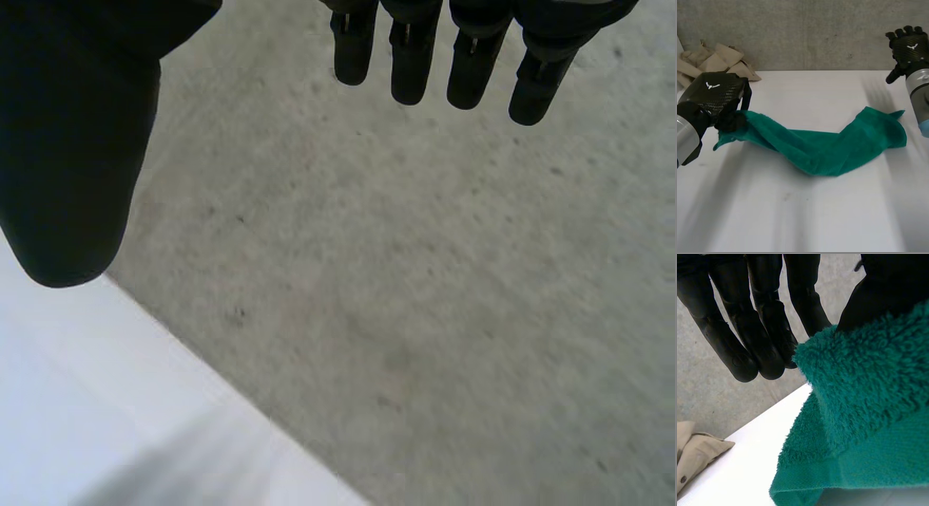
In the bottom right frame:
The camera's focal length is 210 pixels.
- point (698, 332) camera range: 621 mm.
- point (741, 491) camera range: 410 mm.
- straight-line distance point (831, 302) to point (839, 276): 113 mm.
- estimated 3D distance, point (690, 459) to point (680, 396): 213 mm.
- point (680, 396) camera range: 616 mm.
- point-to-point distance point (741, 491)–point (698, 332): 472 mm.
- point (831, 302) depth (from camera): 857 mm.
- camera-to-point (706, 427) distance: 663 mm.
